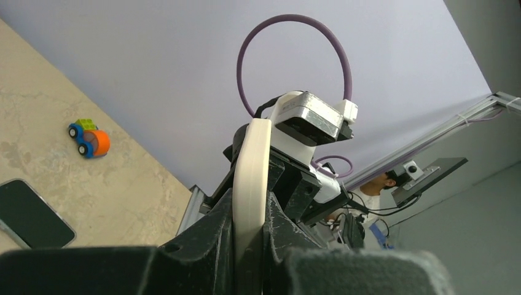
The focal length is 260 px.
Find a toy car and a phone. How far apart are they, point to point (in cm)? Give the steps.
Toy car: at (93, 141), depth ≈ 61.7 cm
Phone: at (33, 224), depth ≈ 45.6 cm
Offset across the image ≈ 15.1 cm
Depth offset = 61.7 − 45.6 = 16.1 cm
Straight-line distance = √(offset across the image² + depth offset²) = √(15.1² + 16.1²) = 22.1 cm
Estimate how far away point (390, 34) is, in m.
0.704
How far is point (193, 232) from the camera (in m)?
0.085
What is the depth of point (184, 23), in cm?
68.5
